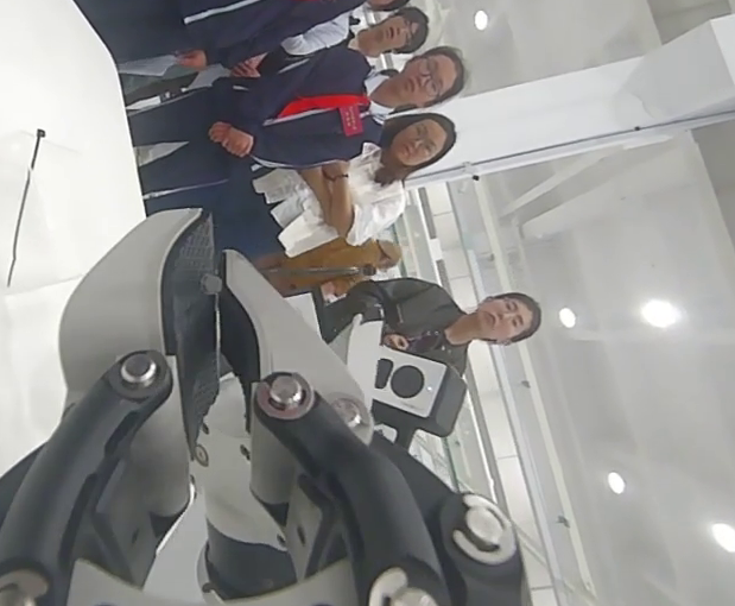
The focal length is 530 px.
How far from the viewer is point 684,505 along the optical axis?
3888 millimetres

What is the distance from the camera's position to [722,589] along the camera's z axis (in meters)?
3.866

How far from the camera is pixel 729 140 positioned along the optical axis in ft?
9.956

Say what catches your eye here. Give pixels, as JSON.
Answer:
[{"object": "thin black strap", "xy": [24, 201]}]

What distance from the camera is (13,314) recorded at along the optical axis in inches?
12.02

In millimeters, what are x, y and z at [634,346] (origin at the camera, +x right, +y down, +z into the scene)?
(1426, 186, 3826)

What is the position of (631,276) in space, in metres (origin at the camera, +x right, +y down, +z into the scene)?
(1.392, -0.214, 3.688)

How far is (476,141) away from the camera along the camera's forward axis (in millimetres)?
2707

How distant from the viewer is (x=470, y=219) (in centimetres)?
435.5

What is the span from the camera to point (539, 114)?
271.8 cm

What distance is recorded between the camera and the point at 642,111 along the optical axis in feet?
8.976
